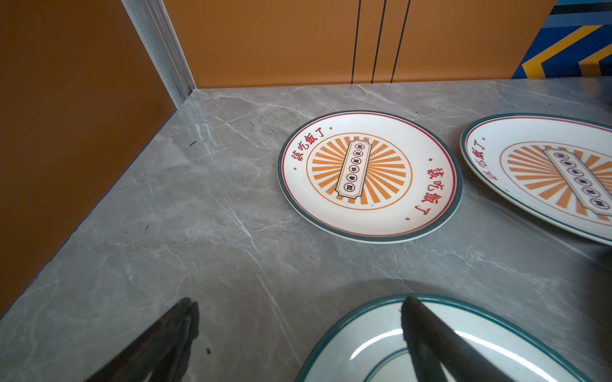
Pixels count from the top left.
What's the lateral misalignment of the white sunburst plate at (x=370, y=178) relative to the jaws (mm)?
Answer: Right 80 mm
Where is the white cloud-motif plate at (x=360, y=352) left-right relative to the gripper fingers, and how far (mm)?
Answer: Right 39 mm
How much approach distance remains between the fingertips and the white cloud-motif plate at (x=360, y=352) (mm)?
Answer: 13 mm
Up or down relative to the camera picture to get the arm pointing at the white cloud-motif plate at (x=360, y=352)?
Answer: Down
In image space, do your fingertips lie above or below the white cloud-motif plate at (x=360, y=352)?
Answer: Above
